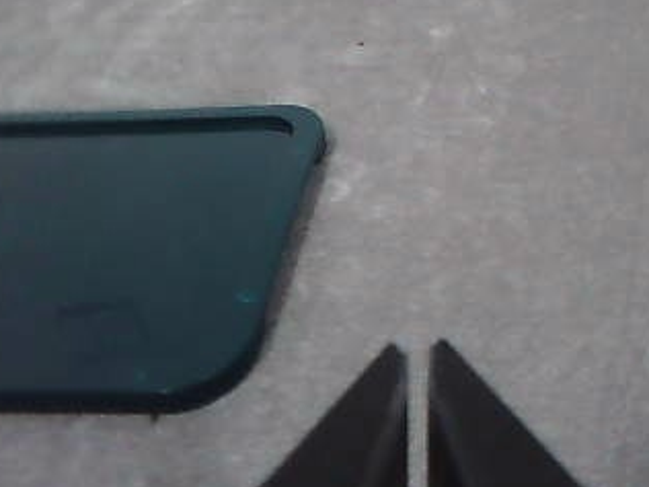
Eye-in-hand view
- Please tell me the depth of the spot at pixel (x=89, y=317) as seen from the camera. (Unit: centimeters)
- 32 centimeters
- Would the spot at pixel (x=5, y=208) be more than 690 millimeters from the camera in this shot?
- no
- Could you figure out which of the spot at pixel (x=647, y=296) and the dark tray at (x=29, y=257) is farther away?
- the dark tray at (x=29, y=257)
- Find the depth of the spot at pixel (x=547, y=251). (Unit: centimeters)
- 31 centimeters
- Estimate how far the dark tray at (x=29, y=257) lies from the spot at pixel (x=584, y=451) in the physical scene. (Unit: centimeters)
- 21 centimeters
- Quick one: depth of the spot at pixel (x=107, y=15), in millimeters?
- 522 millimeters
